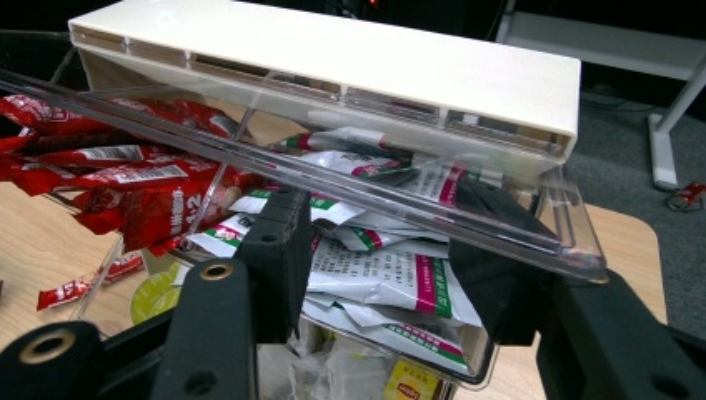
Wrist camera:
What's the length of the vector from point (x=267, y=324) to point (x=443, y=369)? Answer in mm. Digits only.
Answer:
72
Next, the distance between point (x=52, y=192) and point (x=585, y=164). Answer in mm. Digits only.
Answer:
1656
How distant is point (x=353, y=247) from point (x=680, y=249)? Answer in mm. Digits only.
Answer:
1445
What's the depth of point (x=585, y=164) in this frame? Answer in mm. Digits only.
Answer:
1428
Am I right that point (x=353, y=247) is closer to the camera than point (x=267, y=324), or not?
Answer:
no
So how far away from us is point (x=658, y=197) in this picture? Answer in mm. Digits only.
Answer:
1298
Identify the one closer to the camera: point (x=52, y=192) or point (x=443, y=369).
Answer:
point (x=443, y=369)
